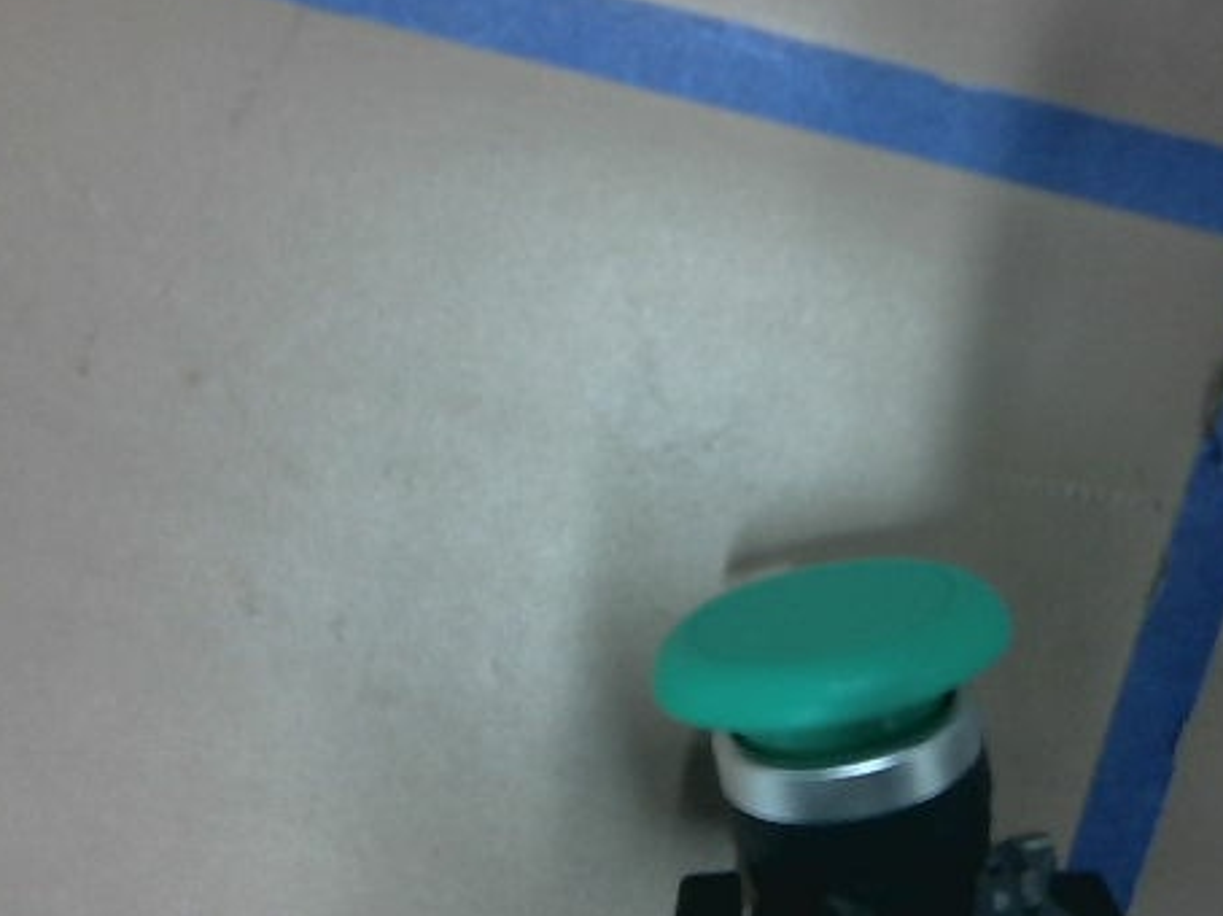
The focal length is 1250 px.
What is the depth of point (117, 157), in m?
0.160
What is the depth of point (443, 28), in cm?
15.5
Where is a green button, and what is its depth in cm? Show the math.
Location: (833, 658)
Opposite edges: (655, 689), (1008, 630)
Size in pixels = √((1008 - 655)² + (689 - 630)²) = 358 px
Physical size ≈ 4.1 cm
Depth = focal length × physical size / size in pixels = 1250 × 4.1 / 358 = 14.3 cm
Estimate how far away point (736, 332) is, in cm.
16.0
